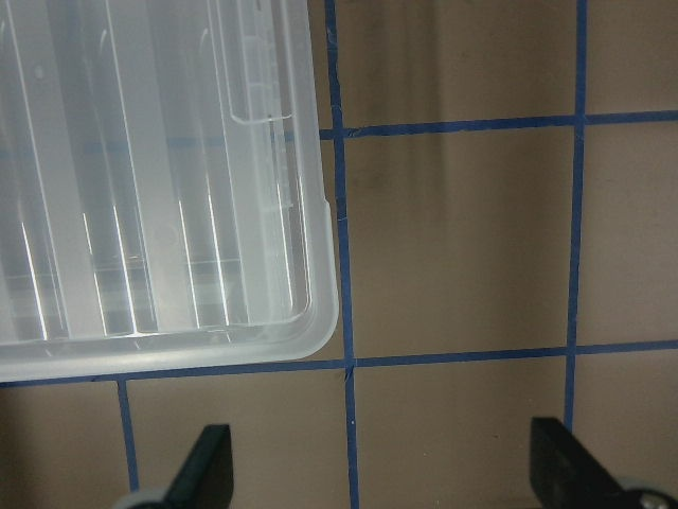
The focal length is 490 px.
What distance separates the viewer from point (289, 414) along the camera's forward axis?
532 mm

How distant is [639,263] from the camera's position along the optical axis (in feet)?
1.66

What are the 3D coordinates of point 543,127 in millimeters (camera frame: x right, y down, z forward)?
(197, -123, 479)

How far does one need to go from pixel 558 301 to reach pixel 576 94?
0.677ft

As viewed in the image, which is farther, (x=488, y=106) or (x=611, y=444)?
(x=611, y=444)

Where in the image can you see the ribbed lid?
(160, 212)

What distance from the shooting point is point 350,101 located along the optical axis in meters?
0.47

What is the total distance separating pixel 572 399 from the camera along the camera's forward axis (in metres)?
0.53

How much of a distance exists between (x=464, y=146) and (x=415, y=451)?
1.080ft

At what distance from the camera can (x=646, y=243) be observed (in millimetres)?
501

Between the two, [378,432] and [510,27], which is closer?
[510,27]

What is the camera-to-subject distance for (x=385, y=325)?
0.52 m

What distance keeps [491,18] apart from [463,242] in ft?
0.70

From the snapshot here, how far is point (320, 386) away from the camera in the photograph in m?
0.53

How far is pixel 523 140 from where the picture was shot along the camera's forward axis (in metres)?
0.48

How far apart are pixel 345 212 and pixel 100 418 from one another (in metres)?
0.34

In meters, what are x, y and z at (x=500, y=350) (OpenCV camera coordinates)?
(0.169, 0.102, 0.522)
